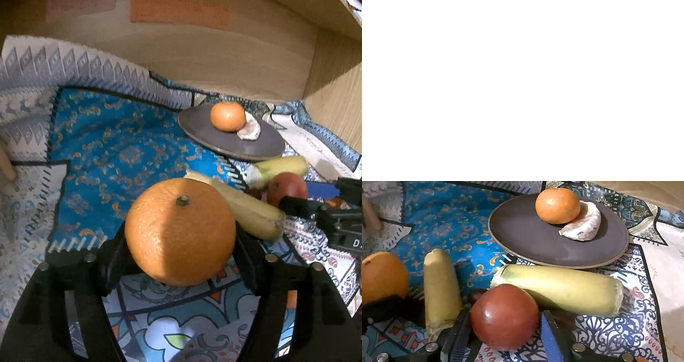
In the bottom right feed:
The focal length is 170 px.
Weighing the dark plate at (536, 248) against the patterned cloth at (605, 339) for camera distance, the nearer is the patterned cloth.
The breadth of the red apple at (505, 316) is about 1.8 inches.
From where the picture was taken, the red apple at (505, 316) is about 4.0 inches away.
